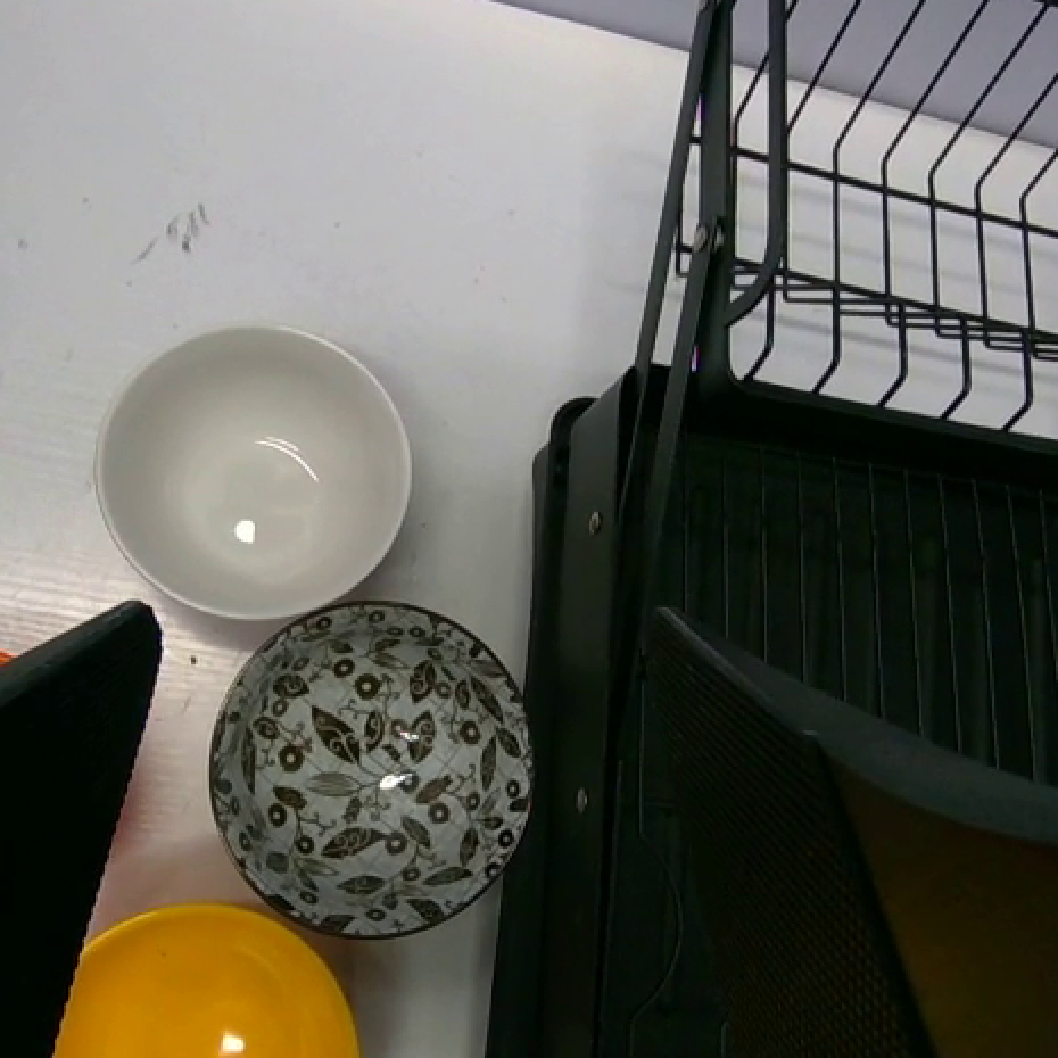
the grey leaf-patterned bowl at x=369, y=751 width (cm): 11.5
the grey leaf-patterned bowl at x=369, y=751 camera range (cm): 36.3
